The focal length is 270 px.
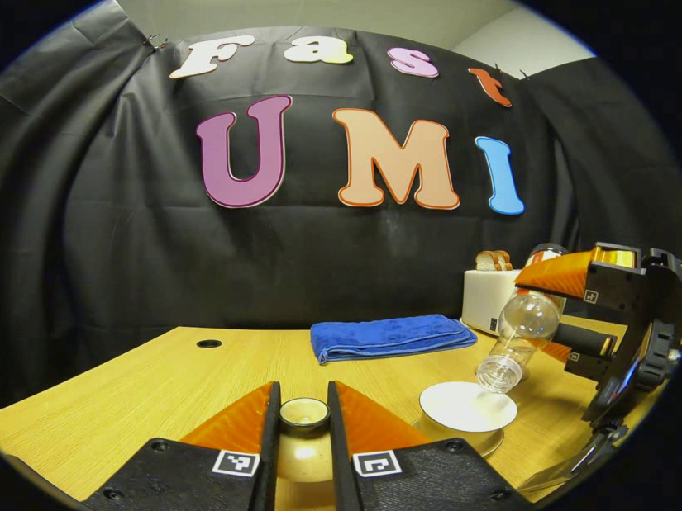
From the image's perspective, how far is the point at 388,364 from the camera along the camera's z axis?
16.68 inches

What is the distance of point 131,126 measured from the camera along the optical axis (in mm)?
483

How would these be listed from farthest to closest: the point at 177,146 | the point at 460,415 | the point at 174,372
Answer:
1. the point at 177,146
2. the point at 174,372
3. the point at 460,415

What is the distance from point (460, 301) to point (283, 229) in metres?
0.54

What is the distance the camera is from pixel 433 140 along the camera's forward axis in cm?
67.4

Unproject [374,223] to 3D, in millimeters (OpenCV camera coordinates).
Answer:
(87, -93, 665)

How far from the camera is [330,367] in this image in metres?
0.41

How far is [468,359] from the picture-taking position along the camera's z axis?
16.28 inches

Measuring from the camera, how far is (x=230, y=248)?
633 millimetres

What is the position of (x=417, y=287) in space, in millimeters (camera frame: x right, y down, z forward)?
(204, 94, 679)

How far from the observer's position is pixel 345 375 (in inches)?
14.91

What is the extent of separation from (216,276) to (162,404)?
449 mm

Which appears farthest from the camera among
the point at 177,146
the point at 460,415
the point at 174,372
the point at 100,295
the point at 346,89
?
the point at 346,89

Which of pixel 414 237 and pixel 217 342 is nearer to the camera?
pixel 217 342

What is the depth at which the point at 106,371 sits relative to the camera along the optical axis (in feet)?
0.82

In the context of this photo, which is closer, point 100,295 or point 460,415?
point 460,415

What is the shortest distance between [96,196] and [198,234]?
12.47 inches

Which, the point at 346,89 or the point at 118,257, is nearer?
the point at 118,257

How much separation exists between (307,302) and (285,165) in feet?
1.32

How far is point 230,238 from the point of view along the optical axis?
0.63m

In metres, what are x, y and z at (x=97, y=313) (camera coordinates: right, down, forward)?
(-0.604, 0.158, 0.436)

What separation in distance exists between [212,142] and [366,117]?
426 mm

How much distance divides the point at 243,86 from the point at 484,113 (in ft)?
2.62
